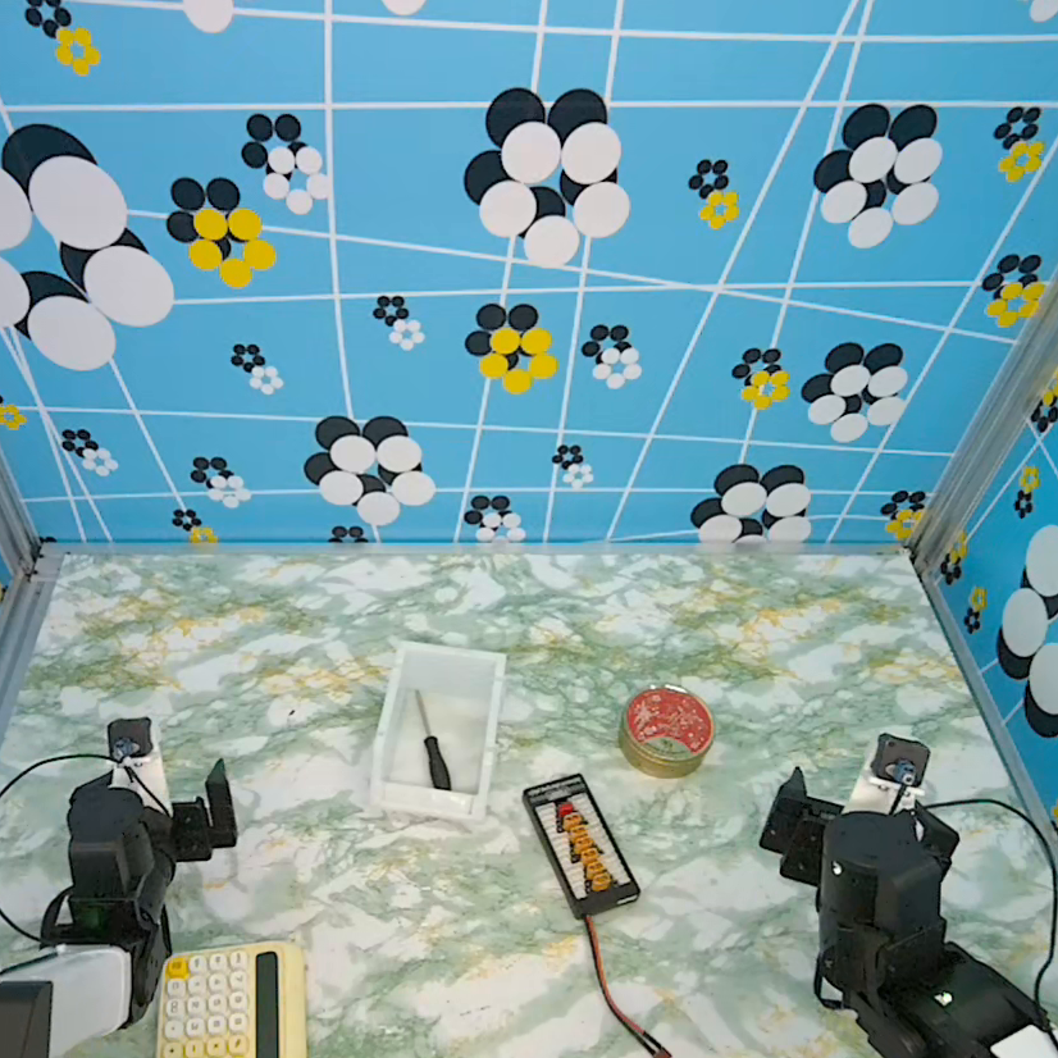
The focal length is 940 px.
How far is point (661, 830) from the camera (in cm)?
97.0
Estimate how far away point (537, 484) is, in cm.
118.8
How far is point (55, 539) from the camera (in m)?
1.267
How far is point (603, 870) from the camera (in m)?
0.928
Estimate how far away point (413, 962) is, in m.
0.890
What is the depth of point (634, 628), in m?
1.149
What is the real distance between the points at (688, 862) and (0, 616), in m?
0.895
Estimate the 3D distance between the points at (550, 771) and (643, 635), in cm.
23.2
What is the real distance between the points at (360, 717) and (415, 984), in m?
0.301
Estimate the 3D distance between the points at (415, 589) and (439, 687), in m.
0.150
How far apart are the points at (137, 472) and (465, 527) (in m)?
0.423
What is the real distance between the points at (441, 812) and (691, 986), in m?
0.289
